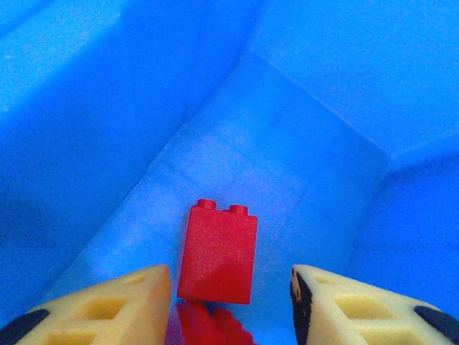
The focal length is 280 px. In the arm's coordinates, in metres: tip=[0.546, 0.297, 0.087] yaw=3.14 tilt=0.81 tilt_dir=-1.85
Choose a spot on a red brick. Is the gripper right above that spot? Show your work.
Red brick: pixel (217, 251)
Where the gripper would land: (212, 276)
Offset right in the image ~ 0.002 m
Offset up in the image ~ 0.011 m
Image right, in the arm's axes = (cos(yaw), sin(yaw)) = (cos(3.14), sin(3.14)) = (-1.000, 0.002)
Image up, in the arm's axes = (-sin(yaw), cos(yaw)) = (-0.002, -1.000)
Move = offset right * image right + offset up * image up = 0.002 * (-1.000, 0.002) + 0.011 * (-0.002, -1.000) = (-0.002, -0.011) m
New position = tip + move = (0.546, 0.297) + (-0.002, -0.011) = (0.544, 0.286) m
Distance to move = sqrt((-0.002)**2 + (-0.011)**2) = 0.011 m
Lined up (within 0.02 m)? 0.011 < 0.02, so yes
